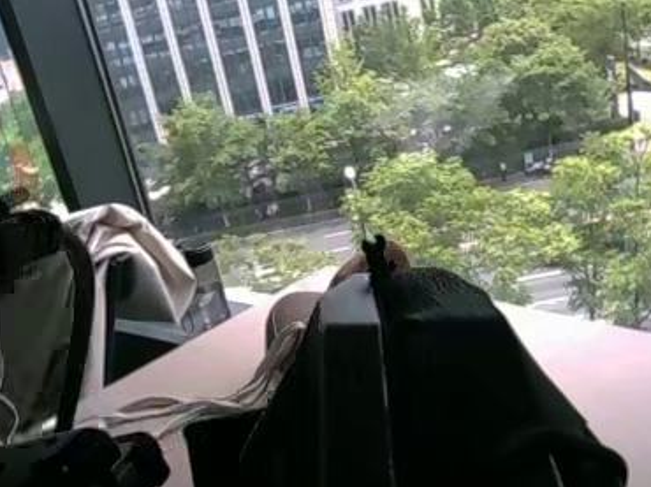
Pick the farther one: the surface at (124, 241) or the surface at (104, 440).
The surface at (124, 241).

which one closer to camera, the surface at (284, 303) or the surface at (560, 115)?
The surface at (284, 303).

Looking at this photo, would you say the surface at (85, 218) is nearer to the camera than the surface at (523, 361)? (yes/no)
No.

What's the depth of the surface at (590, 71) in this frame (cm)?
87.0 centimetres.

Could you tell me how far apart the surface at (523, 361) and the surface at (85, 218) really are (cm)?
97.5 centimetres.

